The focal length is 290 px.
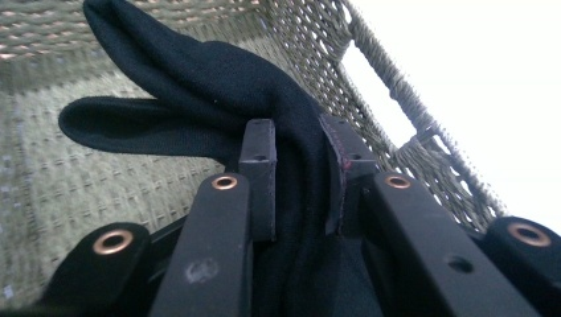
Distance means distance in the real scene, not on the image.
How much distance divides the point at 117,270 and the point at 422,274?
0.184ft

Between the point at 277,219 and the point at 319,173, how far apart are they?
0.88 inches

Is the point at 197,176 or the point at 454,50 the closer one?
the point at 197,176

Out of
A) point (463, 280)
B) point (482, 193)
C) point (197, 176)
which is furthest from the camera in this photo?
point (197, 176)

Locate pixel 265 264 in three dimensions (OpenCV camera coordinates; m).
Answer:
(-0.005, 0.036, 0.095)

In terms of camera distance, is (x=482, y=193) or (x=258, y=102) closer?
(x=258, y=102)

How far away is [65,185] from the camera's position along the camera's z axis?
22.3 cm

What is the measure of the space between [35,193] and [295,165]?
22.4 centimetres

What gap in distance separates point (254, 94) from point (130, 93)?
0.655ft

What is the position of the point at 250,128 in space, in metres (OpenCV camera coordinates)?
(-0.010, -0.011, 0.104)

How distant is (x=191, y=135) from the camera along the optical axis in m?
0.12

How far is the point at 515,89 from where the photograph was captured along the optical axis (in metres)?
0.34

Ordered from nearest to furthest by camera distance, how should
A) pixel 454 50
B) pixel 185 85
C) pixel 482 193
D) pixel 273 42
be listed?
pixel 185 85 < pixel 482 193 < pixel 273 42 < pixel 454 50

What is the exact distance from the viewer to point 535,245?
0.06 meters

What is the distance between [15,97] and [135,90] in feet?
0.32

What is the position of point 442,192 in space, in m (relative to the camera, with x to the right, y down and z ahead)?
(0.097, 0.020, 0.169)

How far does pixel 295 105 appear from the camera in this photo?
0.370ft

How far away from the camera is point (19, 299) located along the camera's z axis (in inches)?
7.02

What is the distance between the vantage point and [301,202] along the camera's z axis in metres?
0.10

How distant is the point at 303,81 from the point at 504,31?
0.999 ft

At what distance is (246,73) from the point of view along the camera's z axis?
0.379 ft

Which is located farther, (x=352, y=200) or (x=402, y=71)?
(x=402, y=71)

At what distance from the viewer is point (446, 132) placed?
155 millimetres
